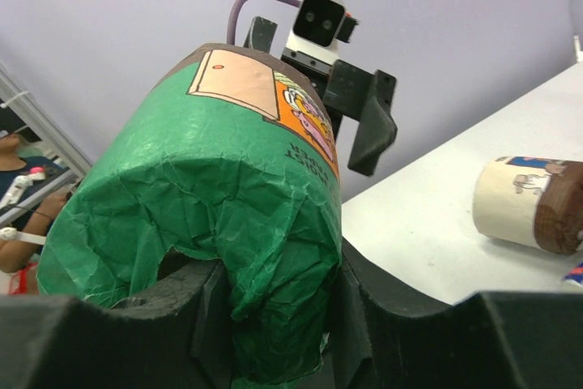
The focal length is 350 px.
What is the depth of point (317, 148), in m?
0.12
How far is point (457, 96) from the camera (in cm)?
78.4
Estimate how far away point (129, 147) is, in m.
0.10
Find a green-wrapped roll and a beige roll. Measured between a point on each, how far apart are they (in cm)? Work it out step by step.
Green-wrapped roll: pixel (210, 184), depth ≈ 9.3 cm
Beige roll: pixel (538, 194), depth ≈ 41.4 cm
Offset in the image plane ≈ 31.7 cm
Depth offset = 41.4 − 9.3 = 32.1 cm
Straight-line distance = √(offset in the image plane² + depth offset²) = √(31.7² + 32.1²) = 45.1 cm
